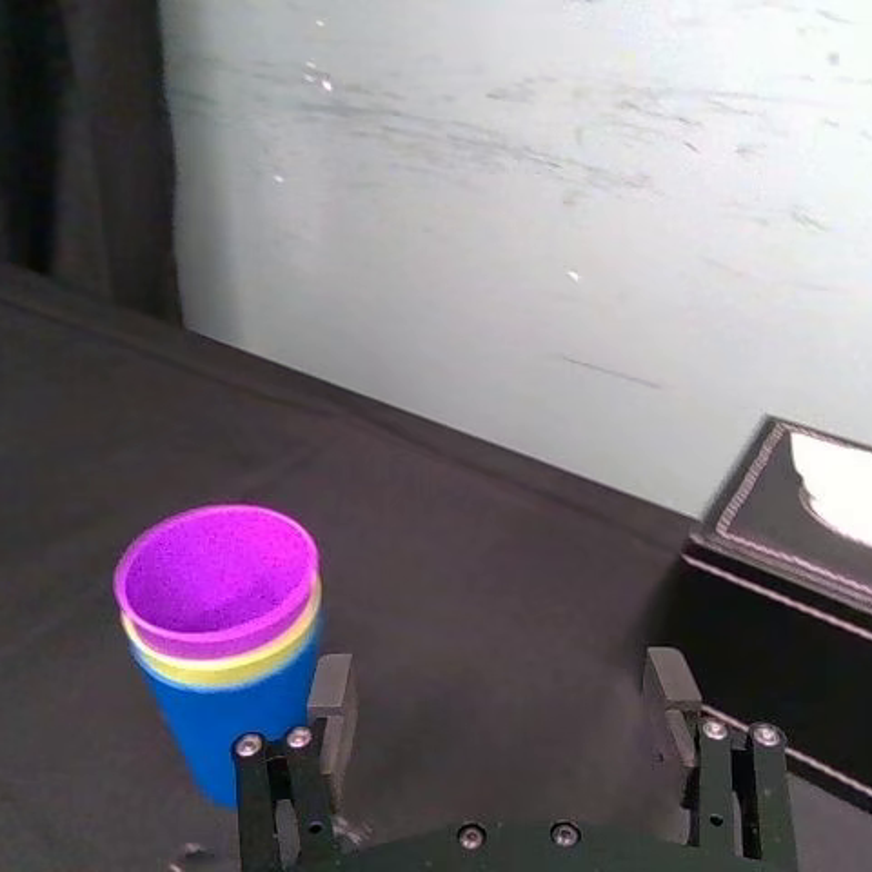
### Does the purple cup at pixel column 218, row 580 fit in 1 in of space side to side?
no

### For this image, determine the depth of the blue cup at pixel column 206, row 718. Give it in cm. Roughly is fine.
around 23 cm

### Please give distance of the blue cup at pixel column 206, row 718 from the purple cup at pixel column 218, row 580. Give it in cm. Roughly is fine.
around 5 cm

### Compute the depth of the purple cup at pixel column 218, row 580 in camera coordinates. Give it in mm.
around 266 mm

